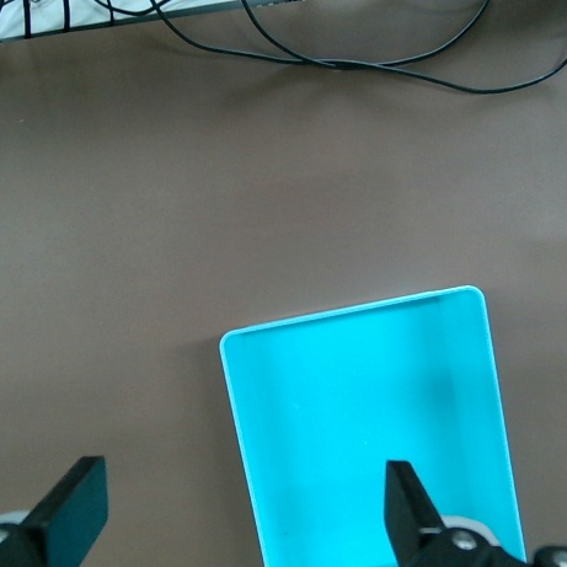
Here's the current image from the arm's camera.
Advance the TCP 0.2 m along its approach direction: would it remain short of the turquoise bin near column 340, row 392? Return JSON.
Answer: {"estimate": true}
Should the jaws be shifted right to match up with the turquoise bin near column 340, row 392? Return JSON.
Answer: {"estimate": true}
